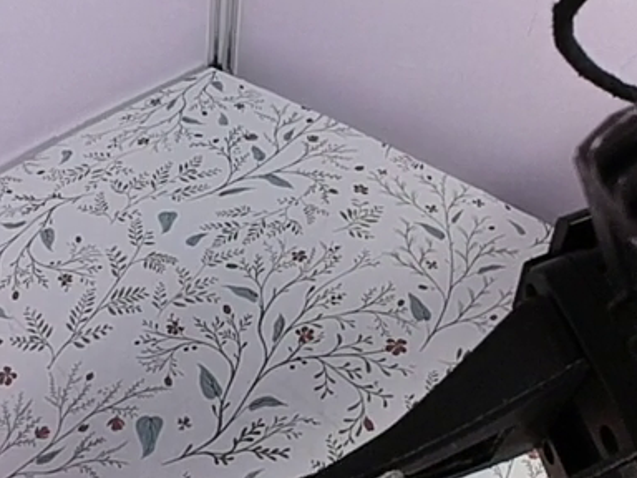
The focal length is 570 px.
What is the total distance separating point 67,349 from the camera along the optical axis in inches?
16.15

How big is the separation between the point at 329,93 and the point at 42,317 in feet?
1.599

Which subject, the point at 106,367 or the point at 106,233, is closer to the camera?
the point at 106,367

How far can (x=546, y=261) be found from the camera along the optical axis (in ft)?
0.418

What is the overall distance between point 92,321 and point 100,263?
2.62 inches

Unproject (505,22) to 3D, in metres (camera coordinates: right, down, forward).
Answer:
(0.205, -0.238, 0.567)

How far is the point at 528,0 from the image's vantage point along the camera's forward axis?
0.540m

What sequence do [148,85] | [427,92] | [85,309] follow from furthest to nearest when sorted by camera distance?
[148,85], [427,92], [85,309]

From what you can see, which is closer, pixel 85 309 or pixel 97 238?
pixel 85 309

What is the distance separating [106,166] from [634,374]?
574mm

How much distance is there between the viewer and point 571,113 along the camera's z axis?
0.577 meters

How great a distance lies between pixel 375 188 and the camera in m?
0.612

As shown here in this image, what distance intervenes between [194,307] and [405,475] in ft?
1.187

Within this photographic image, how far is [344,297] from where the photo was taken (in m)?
0.489

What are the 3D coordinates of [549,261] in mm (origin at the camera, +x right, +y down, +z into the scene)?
(55, 5, 126)

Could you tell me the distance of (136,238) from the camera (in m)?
0.510

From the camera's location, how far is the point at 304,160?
2.081ft

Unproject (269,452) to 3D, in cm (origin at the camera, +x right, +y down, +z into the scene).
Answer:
(-3.4, 14.9, 37.5)

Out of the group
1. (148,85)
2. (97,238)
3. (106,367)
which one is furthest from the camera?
(148,85)

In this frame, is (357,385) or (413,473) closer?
(413,473)

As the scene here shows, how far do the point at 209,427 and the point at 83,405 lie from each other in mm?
95

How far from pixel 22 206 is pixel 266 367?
1.008 feet

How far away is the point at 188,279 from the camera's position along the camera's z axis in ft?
1.583
